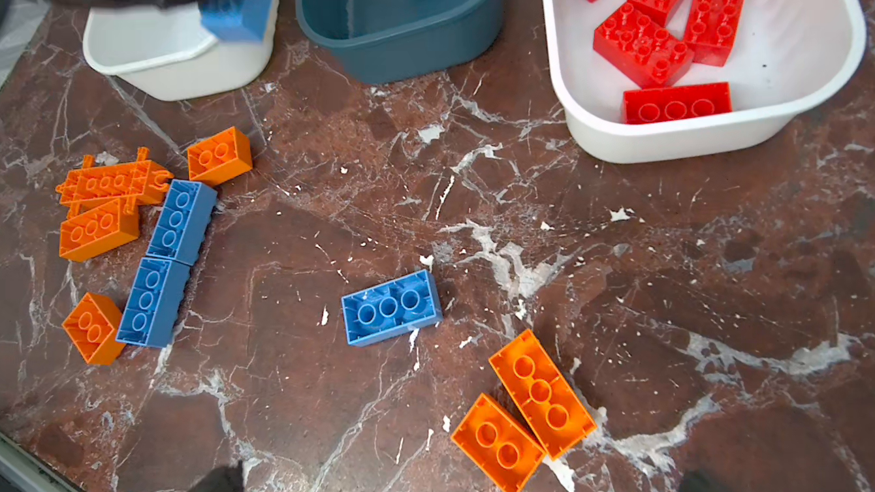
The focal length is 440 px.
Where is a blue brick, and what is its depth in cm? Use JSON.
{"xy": [393, 308], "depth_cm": 31.2}
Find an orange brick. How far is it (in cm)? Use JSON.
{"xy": [489, 436], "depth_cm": 26.9}
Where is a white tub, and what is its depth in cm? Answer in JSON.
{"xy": [793, 61], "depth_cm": 28.7}
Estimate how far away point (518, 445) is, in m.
0.260
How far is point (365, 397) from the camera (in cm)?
30.9
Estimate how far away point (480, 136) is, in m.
0.346
